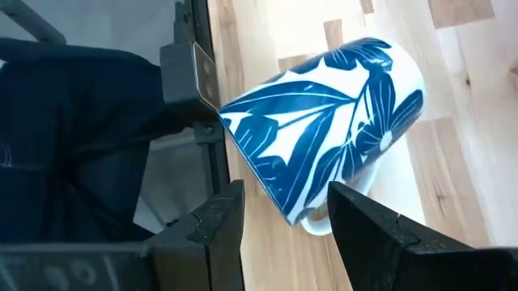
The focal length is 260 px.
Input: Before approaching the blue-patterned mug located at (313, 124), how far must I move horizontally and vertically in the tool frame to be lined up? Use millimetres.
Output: You'd move 12 millimetres to the right and 24 millimetres up.
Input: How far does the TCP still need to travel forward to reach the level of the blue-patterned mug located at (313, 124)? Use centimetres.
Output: Roughly 1.7 centimetres.
